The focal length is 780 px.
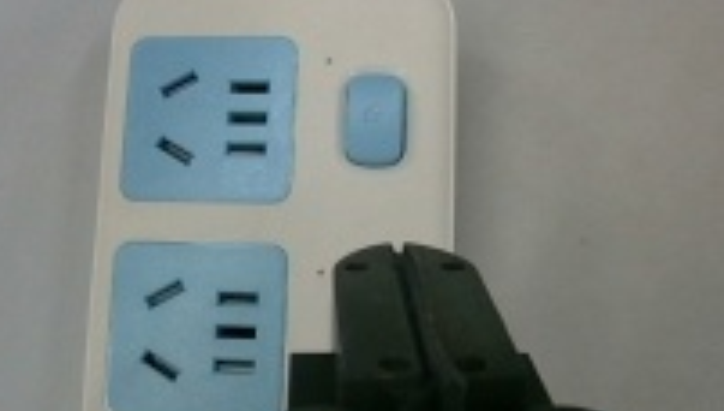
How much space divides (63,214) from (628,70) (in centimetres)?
13.7

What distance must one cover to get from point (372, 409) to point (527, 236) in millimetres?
107

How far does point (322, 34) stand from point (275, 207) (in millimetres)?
36

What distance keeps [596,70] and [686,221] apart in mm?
40

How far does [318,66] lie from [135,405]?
7.5cm

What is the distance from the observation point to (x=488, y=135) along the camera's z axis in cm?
18.4

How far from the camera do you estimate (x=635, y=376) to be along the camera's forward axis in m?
0.170

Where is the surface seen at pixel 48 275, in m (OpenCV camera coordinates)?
(-0.074, 0.017, 0.181)

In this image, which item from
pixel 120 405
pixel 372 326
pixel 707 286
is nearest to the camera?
pixel 372 326

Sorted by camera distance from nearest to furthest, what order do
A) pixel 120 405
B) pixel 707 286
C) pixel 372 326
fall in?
pixel 372 326 < pixel 120 405 < pixel 707 286

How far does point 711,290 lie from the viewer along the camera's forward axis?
0.570 ft

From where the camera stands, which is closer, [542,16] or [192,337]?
[192,337]

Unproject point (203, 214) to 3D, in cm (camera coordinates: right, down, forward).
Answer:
(-3.1, 0.2, 15.2)

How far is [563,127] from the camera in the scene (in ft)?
0.602

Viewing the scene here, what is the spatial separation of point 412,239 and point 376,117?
0.025 meters

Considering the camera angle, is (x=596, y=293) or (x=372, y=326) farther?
(x=596, y=293)

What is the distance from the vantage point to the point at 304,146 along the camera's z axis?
0.505 feet

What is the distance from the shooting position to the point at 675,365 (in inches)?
6.72

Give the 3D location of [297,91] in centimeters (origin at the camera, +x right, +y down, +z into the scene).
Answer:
(-1.3, -2.2, 15.6)

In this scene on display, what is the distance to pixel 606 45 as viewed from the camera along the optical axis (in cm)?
18.8

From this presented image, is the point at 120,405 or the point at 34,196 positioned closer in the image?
the point at 120,405

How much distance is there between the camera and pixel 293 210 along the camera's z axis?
15.1cm

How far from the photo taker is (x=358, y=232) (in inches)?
5.91
